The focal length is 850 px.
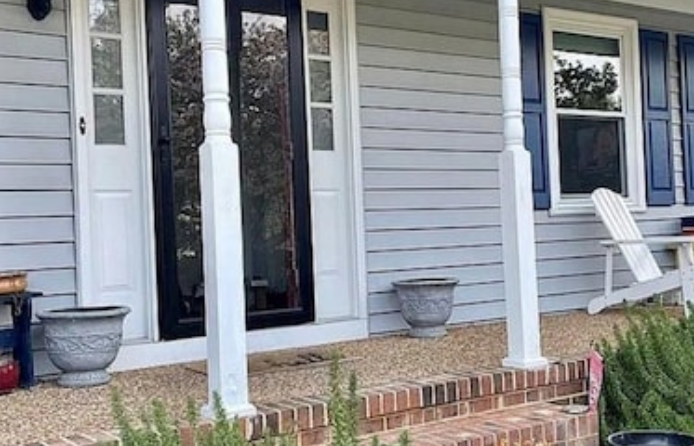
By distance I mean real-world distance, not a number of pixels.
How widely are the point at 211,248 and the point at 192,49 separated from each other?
178cm

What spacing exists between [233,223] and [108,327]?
1008 mm

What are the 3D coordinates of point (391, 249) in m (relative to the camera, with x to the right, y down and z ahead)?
(0.26, 0.16, 4.98)

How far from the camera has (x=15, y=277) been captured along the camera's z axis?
368 cm

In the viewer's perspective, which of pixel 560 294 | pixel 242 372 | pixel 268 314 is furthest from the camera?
pixel 560 294

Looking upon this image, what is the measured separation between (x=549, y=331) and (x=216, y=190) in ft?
8.53

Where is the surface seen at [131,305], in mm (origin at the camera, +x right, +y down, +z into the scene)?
(-1040, 399, 4170)

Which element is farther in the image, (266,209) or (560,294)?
(560,294)

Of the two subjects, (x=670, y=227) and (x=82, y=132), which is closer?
(x=82, y=132)

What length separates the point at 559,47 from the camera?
5794mm

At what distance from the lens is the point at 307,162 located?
15.3 ft

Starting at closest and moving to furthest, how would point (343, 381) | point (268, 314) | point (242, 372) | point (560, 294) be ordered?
point (242, 372) → point (343, 381) → point (268, 314) → point (560, 294)

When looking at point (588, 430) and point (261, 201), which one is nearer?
point (588, 430)

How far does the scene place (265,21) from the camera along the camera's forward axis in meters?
4.57

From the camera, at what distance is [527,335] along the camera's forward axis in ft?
12.1

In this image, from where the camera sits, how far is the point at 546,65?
567cm

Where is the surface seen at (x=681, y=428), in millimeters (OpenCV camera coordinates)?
(1295, 795, 3247)

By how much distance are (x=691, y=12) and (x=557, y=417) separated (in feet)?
13.7

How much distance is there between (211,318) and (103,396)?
0.74 m

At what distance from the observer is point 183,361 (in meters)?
4.25

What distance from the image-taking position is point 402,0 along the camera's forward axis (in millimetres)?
5030

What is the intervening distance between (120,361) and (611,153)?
12.4 ft

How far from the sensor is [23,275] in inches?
147
